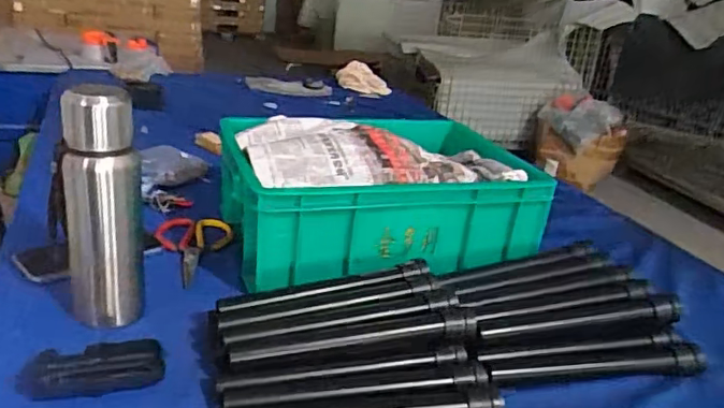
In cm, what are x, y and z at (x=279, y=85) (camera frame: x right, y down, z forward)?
(-23.4, -33.8, 171.2)

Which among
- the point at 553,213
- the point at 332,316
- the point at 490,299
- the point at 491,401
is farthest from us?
the point at 553,213

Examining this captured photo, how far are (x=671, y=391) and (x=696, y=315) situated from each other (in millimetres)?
165

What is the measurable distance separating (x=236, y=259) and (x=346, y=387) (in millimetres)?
281

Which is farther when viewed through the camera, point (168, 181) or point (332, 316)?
point (168, 181)

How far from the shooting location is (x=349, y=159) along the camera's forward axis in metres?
0.76

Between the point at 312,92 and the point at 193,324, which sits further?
the point at 312,92

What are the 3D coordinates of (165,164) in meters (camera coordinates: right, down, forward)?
(-0.313, -0.063, 0.963)

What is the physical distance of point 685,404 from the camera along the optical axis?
1.979 feet

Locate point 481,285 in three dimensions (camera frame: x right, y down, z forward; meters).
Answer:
(0.140, 0.095, 0.703)

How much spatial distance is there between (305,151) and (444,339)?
295mm

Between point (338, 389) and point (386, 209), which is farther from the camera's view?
point (386, 209)

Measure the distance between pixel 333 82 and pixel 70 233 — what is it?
49.78 inches

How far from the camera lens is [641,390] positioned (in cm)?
62.0

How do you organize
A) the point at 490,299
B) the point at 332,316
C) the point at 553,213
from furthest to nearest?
the point at 553,213
the point at 490,299
the point at 332,316

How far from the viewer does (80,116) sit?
1.800 feet

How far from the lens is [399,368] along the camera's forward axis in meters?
0.58

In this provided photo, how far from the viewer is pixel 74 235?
596 millimetres

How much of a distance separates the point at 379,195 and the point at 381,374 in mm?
212

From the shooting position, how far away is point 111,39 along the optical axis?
1767 mm

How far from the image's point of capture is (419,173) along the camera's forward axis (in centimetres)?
77.5

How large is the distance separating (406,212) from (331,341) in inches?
7.94

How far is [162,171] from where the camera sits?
0.95 metres
